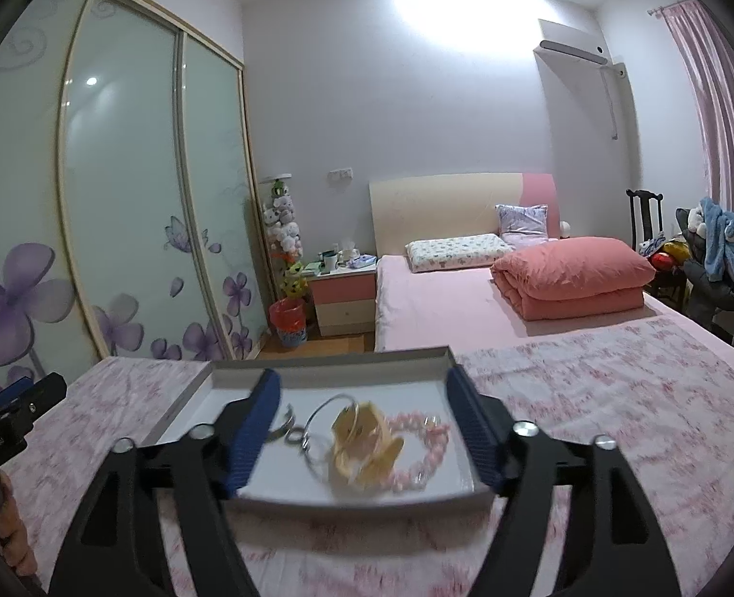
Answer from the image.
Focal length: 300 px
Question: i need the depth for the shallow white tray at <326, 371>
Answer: 35.7 centimetres

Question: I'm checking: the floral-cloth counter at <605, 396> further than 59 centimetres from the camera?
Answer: No

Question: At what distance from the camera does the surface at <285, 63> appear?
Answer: 172.2 centimetres

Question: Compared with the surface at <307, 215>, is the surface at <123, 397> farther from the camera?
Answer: No

